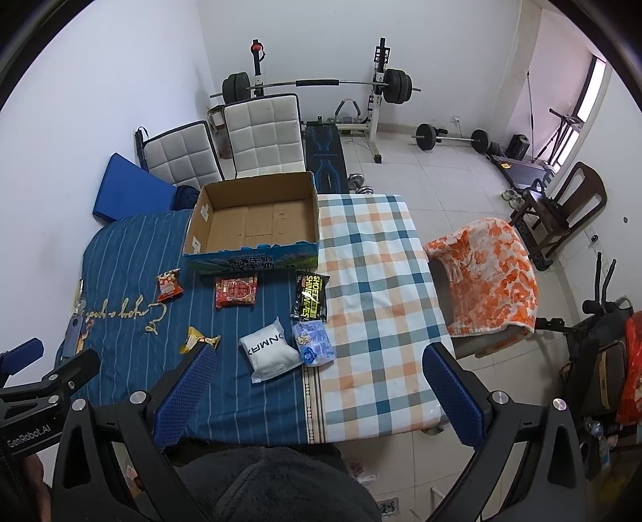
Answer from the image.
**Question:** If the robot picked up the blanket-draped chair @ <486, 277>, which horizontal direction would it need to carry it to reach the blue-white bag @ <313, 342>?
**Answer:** left

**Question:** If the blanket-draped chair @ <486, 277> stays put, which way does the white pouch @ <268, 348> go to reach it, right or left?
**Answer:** right

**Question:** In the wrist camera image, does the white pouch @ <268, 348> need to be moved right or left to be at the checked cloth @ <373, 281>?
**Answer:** right

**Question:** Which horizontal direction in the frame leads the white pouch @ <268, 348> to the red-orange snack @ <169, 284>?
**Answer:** left

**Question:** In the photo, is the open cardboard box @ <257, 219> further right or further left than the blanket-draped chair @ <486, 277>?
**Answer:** left

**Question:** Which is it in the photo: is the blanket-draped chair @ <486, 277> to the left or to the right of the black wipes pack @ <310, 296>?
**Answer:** right

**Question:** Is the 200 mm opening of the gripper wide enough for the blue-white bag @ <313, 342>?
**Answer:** yes

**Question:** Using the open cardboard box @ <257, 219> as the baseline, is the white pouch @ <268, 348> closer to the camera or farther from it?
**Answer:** closer

